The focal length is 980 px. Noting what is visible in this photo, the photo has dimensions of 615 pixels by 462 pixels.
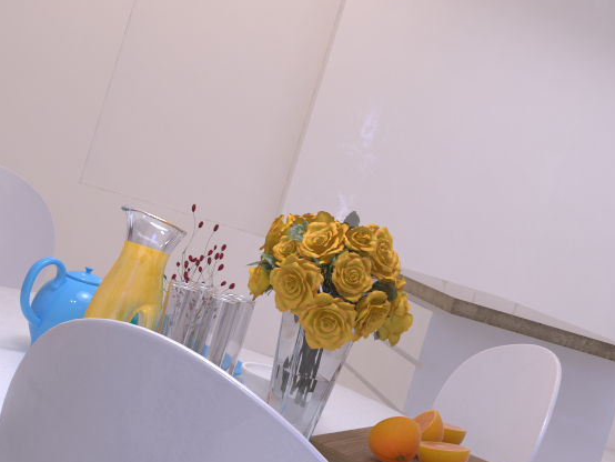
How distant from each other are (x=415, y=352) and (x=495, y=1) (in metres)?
3.94

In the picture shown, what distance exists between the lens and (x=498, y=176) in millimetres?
6388

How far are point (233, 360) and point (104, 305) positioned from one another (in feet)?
0.65

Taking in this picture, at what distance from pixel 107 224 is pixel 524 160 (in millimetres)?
2697

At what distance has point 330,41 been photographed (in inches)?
244

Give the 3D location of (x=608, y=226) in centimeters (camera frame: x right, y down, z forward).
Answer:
(199, -3, 658)

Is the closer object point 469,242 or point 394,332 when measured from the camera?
point 394,332

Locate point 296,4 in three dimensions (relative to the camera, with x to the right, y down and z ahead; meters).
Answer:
(-0.07, -1.42, 6.15)

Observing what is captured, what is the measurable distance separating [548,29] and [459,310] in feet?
13.4

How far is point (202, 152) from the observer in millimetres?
6114

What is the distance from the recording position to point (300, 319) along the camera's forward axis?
1297 mm

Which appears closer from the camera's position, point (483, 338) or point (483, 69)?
point (483, 338)

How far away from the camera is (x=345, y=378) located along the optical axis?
347 cm

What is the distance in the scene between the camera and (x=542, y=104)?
6.40 metres

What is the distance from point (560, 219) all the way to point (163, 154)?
261 cm

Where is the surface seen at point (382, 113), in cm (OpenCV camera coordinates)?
(47, -74, 619)

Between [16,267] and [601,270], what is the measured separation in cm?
493

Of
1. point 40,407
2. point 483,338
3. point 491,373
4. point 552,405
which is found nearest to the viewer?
point 40,407

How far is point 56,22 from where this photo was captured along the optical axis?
18.8 ft

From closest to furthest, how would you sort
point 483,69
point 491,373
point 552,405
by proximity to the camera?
point 552,405 < point 491,373 < point 483,69

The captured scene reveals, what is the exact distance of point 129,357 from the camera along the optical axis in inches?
29.4

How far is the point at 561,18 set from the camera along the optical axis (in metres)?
6.38

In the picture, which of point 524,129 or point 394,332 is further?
point 524,129
